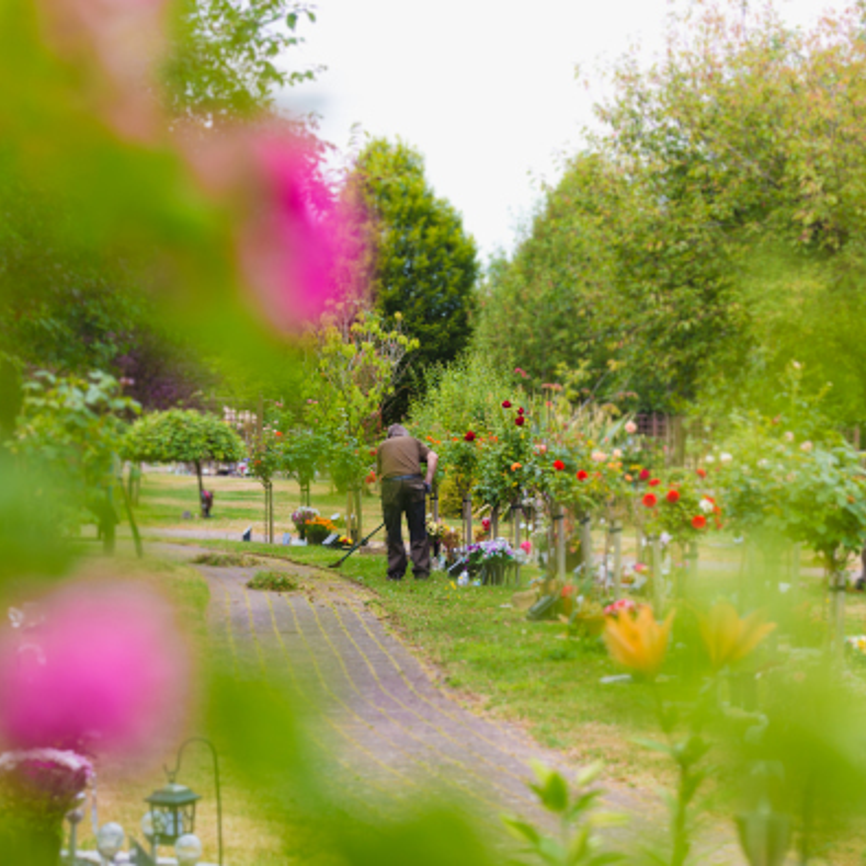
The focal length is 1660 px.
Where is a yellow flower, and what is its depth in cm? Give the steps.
Pixel: (731, 634)
Endpoints: (704, 643), (775, 623)
Size in the image = sqrt((775 - 704)^2 + (643 - 623)^2) = 74 px
Physical size: about 9.7 cm
Distance from the camera = focal length * physical size / size in the image = 1660 * 9.7 / 74 = 217.6 cm
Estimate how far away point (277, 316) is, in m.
1.468
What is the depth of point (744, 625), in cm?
219.3
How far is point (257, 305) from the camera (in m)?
1.464
